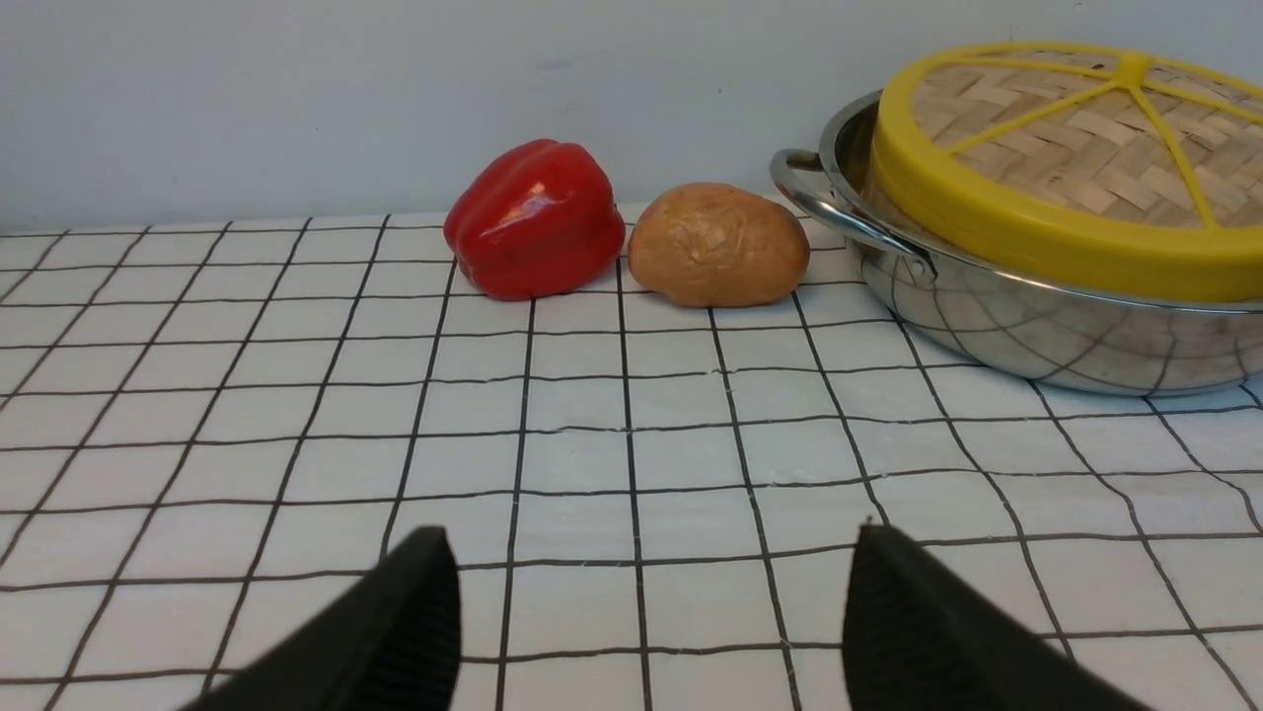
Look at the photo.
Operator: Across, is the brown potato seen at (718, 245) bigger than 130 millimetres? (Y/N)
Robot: N
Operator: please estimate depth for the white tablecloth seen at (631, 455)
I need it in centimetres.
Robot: It's 37.8 centimetres away.
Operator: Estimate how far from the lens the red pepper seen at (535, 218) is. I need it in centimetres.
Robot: Around 45.0 centimetres.
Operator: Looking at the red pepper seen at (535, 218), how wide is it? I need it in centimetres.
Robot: Around 8.9 centimetres, I'd say.
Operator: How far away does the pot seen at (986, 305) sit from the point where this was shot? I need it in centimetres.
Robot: Roughly 39.9 centimetres from the viewpoint.
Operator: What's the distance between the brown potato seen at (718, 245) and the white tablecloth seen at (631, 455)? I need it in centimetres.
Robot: ~11.9 centimetres
